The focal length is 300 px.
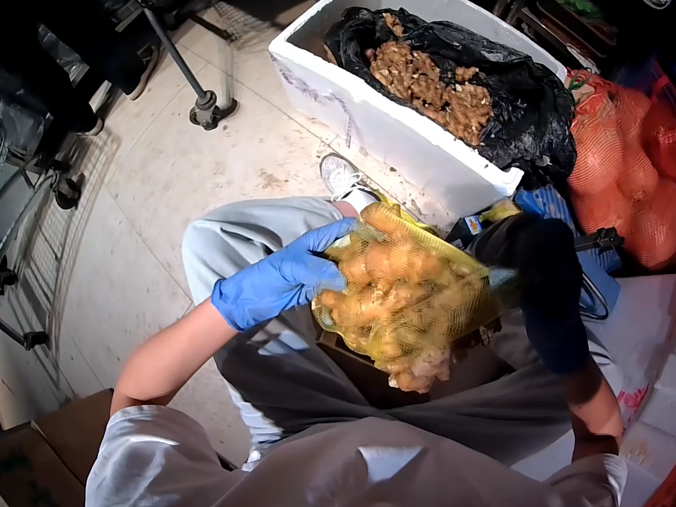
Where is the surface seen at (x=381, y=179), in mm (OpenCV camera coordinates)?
(116, -200, 792)

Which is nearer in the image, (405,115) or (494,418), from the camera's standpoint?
(494,418)

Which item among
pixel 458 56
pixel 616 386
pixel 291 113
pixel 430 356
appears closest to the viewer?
pixel 430 356

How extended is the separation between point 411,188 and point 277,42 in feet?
1.652

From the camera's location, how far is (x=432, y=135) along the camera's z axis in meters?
0.497

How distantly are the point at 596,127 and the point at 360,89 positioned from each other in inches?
18.72

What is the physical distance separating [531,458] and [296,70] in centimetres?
85.3

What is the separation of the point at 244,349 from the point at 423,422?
296 mm

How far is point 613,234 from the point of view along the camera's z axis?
1.044ft

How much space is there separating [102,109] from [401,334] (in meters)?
1.442

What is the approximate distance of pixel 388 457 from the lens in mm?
235

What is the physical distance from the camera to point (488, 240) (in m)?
0.192

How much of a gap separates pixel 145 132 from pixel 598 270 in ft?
4.566

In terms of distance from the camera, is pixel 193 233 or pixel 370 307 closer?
pixel 370 307

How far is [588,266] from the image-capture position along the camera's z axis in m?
0.500

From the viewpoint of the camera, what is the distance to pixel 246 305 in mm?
287

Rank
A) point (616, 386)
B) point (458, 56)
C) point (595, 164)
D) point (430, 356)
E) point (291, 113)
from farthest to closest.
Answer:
point (291, 113) > point (458, 56) > point (595, 164) > point (616, 386) > point (430, 356)

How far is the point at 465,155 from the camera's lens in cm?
48.8

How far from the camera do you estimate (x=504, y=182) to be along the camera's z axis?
48.1cm

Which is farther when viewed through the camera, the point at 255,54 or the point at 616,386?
the point at 255,54

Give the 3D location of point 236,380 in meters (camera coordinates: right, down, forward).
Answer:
(-0.159, 0.197, 0.423)

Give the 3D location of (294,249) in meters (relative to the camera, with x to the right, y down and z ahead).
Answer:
(-0.039, -0.003, 0.272)

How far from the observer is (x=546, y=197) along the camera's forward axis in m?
0.606
